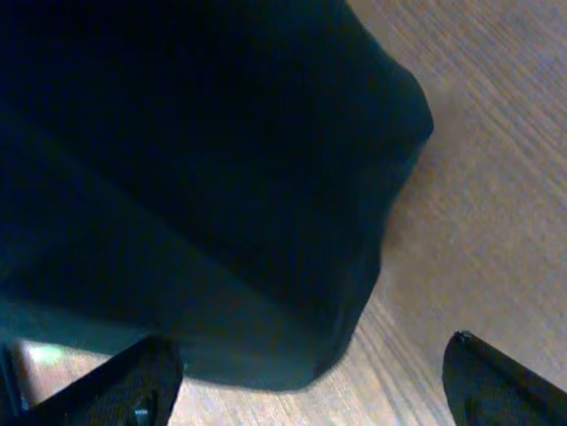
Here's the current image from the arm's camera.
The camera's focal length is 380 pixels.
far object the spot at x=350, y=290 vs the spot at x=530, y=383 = the spot at x=350, y=290
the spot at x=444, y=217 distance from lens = 252 millimeters
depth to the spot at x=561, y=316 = 214 millimeters
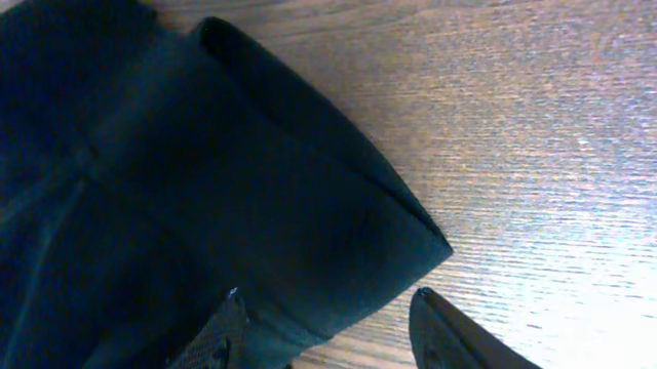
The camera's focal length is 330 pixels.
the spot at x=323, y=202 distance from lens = 131 millimeters
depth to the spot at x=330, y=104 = 140 millimeters
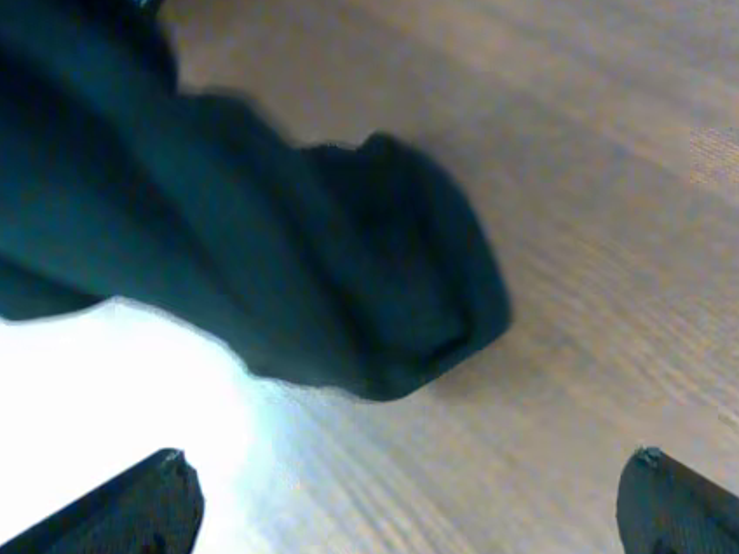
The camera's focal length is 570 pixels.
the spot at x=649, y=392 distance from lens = 284 millimeters
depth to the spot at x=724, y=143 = 296 millimeters
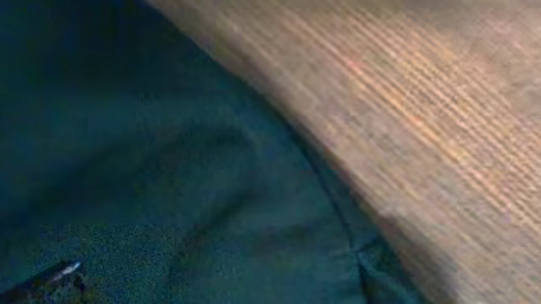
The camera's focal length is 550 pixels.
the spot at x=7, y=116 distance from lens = 180 millimeters
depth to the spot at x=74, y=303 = 98 millimeters
